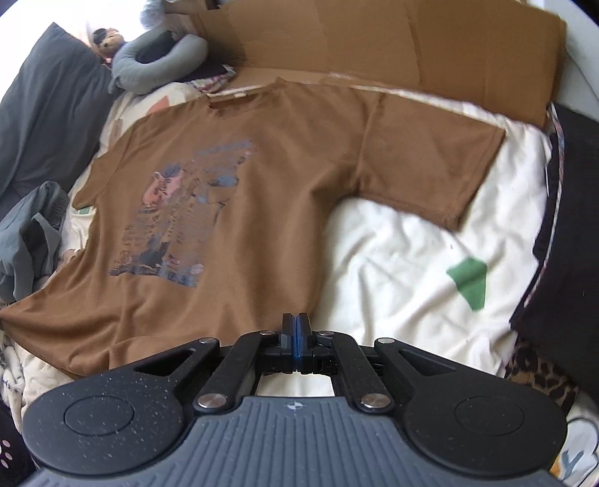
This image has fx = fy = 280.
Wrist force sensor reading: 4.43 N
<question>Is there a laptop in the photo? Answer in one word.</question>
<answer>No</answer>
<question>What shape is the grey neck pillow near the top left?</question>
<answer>It is curved like a letter U.</answer>
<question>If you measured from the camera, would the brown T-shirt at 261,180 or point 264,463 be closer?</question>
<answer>Point 264,463</answer>
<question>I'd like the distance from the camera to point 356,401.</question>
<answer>5.6cm</answer>
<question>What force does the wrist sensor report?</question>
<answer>The wrist sensor reports a force of 4.43 N.</answer>
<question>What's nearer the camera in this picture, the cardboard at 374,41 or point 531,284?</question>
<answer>Point 531,284</answer>
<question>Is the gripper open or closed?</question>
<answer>The gripper is closed, with its fingers together in the middle.</answer>
